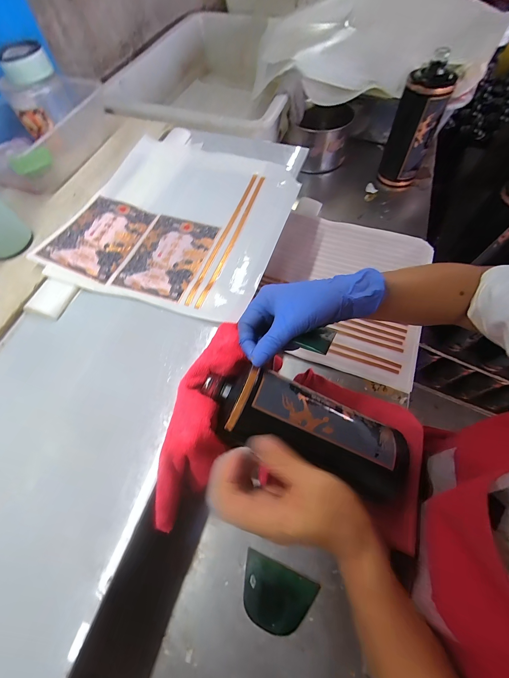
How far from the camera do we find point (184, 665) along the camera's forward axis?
0.284m

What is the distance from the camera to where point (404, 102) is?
48.7 cm

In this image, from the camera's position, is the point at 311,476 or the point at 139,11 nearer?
the point at 311,476

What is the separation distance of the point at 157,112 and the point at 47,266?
38.9cm

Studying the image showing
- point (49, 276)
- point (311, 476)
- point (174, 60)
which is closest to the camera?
point (311, 476)

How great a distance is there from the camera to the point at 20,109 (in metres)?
0.420

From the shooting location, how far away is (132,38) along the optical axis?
648mm

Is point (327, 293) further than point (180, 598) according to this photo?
No

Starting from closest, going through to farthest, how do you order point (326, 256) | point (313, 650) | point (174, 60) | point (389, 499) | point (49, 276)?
point (389, 499)
point (313, 650)
point (49, 276)
point (326, 256)
point (174, 60)

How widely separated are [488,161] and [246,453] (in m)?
0.947

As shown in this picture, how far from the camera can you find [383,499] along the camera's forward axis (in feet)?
0.832

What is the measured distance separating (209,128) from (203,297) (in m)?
0.379

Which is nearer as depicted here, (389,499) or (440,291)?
(389,499)

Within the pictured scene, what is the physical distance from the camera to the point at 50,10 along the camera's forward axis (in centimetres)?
48.0

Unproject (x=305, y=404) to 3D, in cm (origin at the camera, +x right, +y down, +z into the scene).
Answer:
(4.6, 6.0, 25.2)

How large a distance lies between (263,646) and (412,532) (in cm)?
19.4

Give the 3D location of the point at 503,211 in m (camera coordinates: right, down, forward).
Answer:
(0.509, -0.262, 0.569)

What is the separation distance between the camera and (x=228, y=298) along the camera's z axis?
1.078ft

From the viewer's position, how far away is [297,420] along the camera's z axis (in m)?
0.243

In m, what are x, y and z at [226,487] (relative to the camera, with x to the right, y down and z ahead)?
(-0.021, 0.110, 0.207)

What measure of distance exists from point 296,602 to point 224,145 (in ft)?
2.160

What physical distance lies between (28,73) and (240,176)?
32.3cm

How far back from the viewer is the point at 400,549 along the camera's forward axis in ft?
0.899
